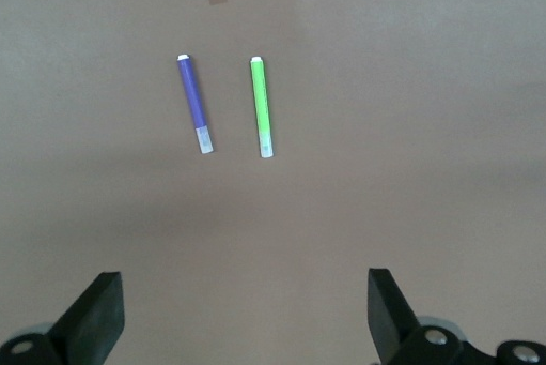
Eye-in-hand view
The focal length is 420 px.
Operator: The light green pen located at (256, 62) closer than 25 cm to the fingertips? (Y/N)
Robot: N
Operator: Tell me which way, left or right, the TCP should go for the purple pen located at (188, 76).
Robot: left
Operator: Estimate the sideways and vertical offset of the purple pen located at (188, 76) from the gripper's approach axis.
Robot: left by 101 mm, up by 87 mm
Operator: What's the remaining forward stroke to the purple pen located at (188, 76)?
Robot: 384 mm
